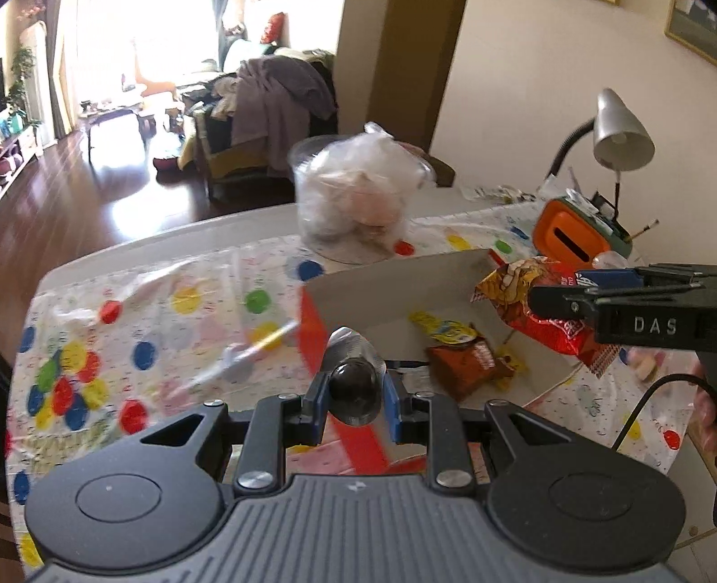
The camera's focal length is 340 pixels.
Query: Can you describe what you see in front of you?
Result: I see a table with a dotted cover in a home, holding an open box with packets inside, a clear tub and a lamp, while another gripper on the right holds a shiny packet.
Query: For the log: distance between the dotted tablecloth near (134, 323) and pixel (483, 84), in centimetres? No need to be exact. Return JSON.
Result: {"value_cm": 124}
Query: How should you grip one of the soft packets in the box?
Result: Gently, by its edge, without crushing it.
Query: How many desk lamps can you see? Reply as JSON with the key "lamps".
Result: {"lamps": 1}
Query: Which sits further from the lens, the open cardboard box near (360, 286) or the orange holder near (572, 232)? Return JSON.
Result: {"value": "orange holder"}
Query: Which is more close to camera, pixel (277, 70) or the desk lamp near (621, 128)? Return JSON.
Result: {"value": "desk lamp near (621, 128)"}
